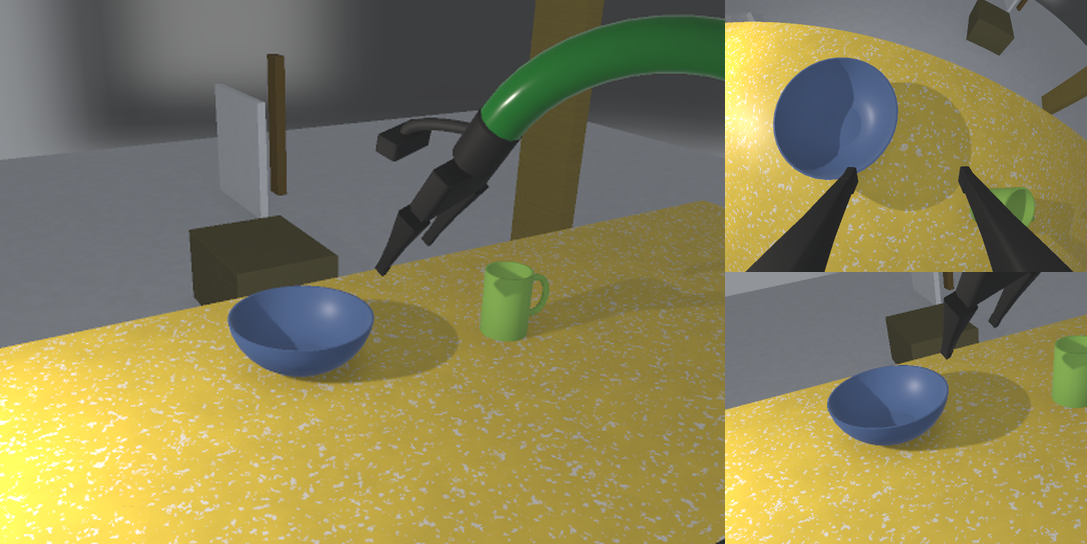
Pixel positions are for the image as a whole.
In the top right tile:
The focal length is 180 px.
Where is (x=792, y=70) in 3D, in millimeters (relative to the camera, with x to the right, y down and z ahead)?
(-246, -142, 314)

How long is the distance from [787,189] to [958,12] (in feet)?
7.420

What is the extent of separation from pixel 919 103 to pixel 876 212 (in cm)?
21.0

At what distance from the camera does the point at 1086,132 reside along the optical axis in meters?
1.584

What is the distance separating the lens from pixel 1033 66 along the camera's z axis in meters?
1.650

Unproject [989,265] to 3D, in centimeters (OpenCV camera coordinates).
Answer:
(16.6, 25.8, 26.5)

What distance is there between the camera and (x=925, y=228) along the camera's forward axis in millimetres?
273

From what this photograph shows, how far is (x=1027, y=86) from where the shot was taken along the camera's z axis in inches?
59.79

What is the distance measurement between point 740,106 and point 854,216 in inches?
13.64

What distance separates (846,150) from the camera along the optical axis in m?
0.284

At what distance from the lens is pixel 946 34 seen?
4.975 ft

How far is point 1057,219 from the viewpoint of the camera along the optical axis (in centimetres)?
31.2

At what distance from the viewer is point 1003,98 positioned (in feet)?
1.222

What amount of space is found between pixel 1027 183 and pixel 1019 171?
0.123 feet

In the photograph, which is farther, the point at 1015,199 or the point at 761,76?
the point at 761,76

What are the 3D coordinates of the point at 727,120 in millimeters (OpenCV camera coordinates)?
(-408, -35, 258)

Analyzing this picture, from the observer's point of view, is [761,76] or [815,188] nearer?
[815,188]

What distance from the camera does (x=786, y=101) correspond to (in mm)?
243

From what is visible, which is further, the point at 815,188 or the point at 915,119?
the point at 915,119

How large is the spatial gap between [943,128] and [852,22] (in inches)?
63.34

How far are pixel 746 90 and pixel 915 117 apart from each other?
391 mm
